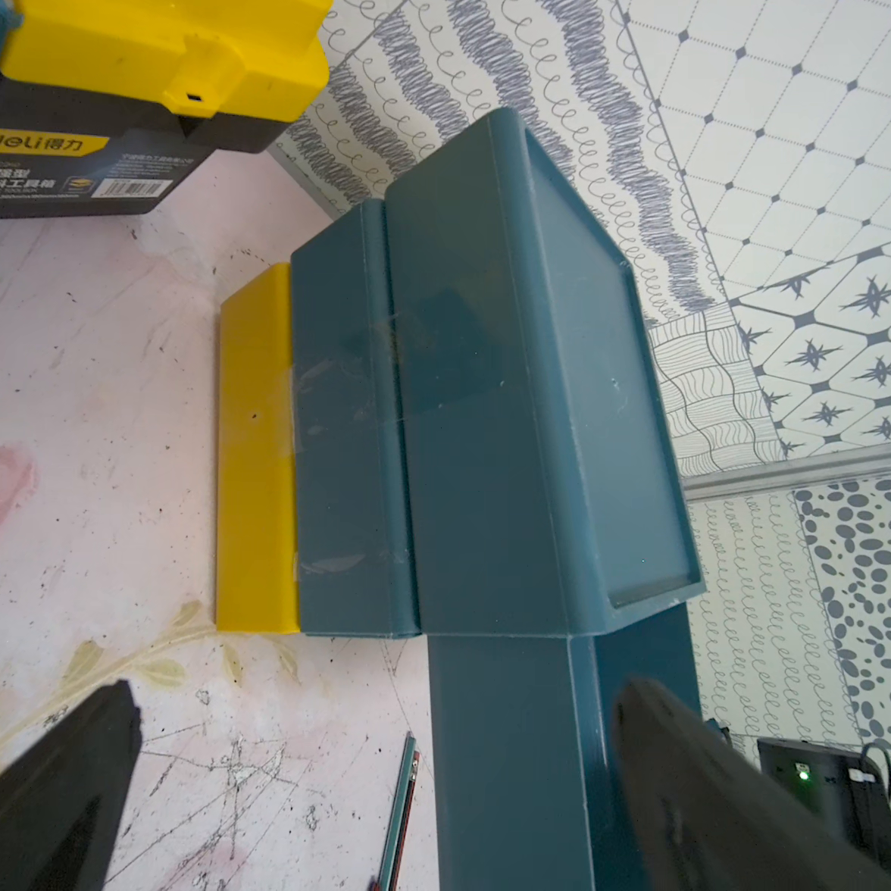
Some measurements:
<question>Need depth of the small blue box at 551,526 from the camera. I need it in millimeters.</question>
<answer>176</answer>
<question>Sideways, where's the small blue box at 551,526 compared to the fingertips, in millimeters? Count right as positive.</question>
<answer>60</answer>
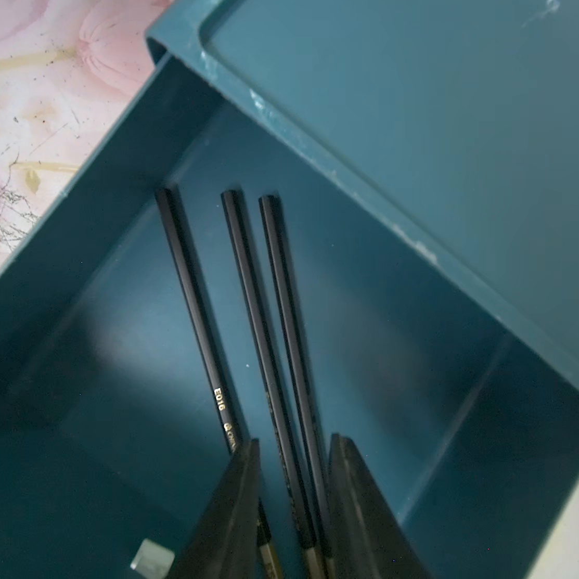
<question>Need depth of the slim black pencil at 272,222 from the camera. I need it in millimeters.</question>
<answer>163</answer>
<question>Sideways, where's the slim black pencil at 272,222 compared to the fingertips, in millimeters? Positive means right.</question>
<answer>-10</answer>
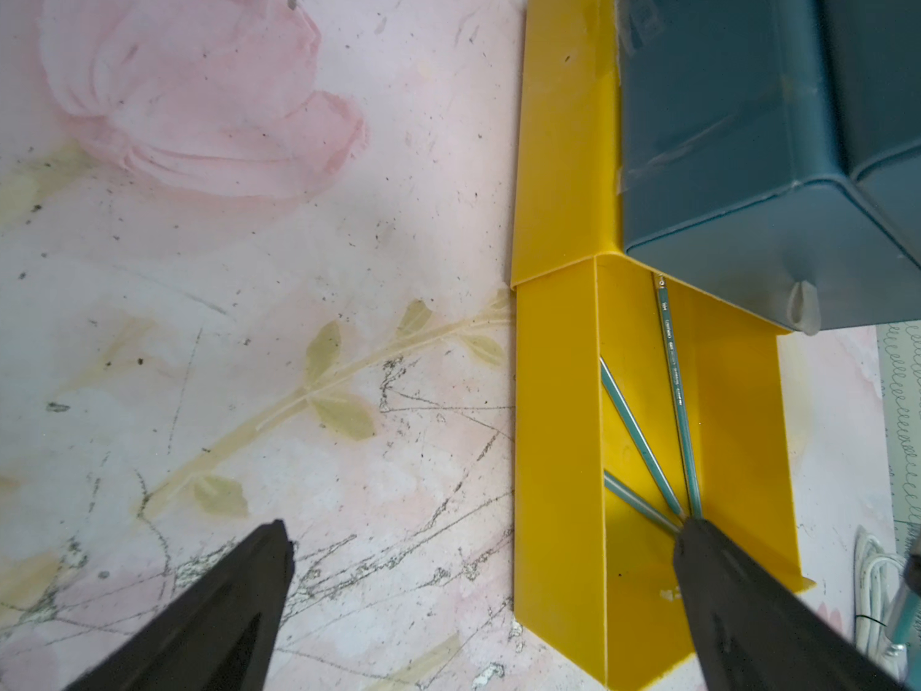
<question>Need depth of the yellow lowest drawer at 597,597 from the camera. I need it in millimeters.</question>
<answer>165</answer>
<question>Sideways, where's the yellow lowest drawer compared to the fingertips, in millimeters? Positive means right.</question>
<answer>45</answer>
